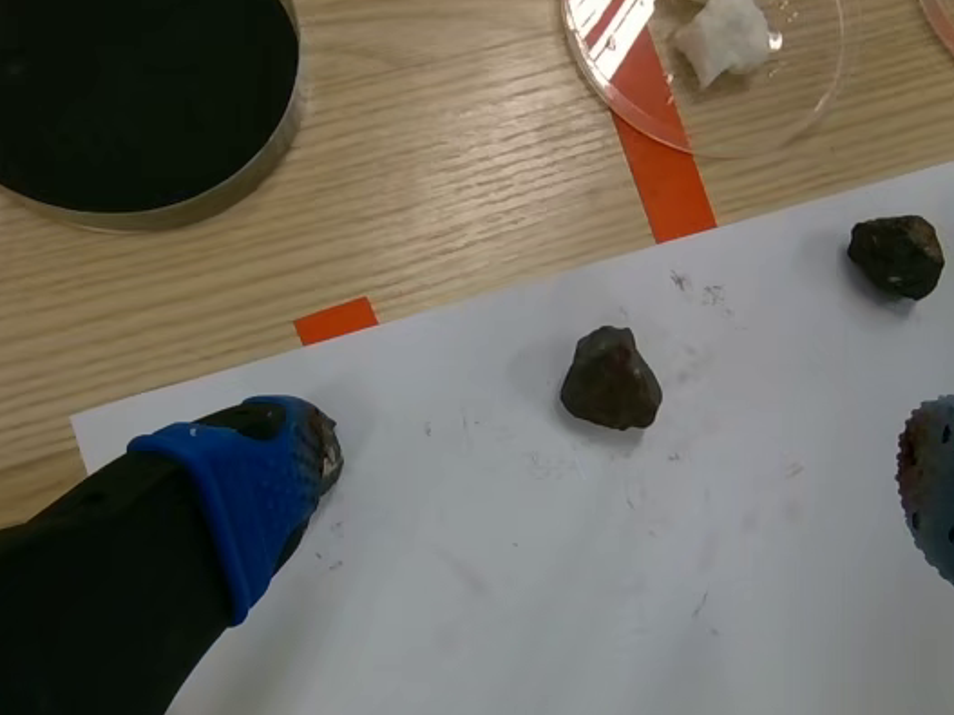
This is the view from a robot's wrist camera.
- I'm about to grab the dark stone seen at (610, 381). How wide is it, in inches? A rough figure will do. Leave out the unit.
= 1
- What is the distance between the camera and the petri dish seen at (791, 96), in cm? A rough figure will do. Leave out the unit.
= 22
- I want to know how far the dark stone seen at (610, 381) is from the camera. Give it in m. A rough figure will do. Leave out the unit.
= 0.18
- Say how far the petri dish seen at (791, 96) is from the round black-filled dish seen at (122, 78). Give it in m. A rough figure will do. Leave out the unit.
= 0.19
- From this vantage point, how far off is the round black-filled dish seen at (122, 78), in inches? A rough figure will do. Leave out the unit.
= 7
